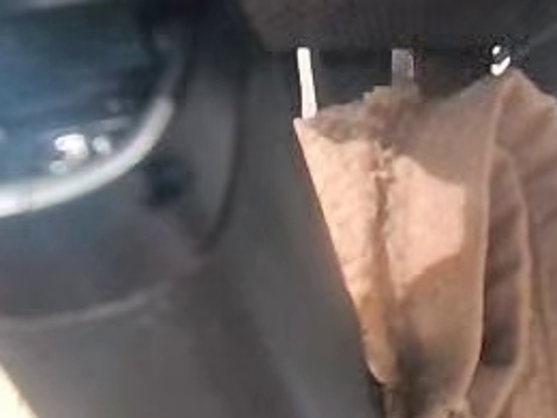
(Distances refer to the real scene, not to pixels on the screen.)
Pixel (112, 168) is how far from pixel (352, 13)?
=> roughly 2.7cm
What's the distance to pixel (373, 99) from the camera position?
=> roughly 9.0cm
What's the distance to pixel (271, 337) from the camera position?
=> roughly 6.0cm
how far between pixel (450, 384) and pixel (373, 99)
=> roughly 4.0cm
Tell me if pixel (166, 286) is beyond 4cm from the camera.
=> yes
